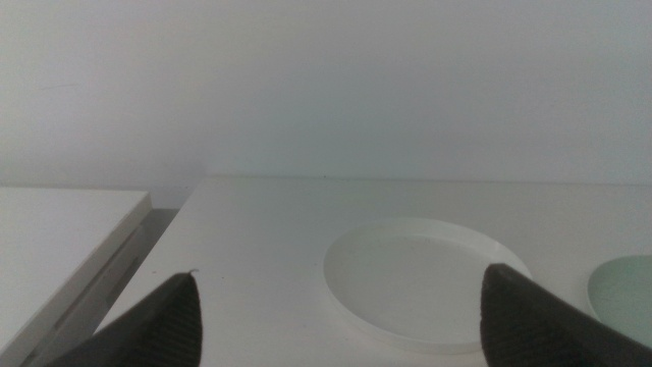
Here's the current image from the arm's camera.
> I'd like the distance from the camera to pixel [10, 341]. Give it in mm.
approximately 355 millimetres
> How far is pixel [10, 341] away from the white bowl located at [424, 287] in mm?
approximately 338 millimetres
> How far from pixel [306, 168] is pixel [323, 248] in mm?
approximately 186 millimetres
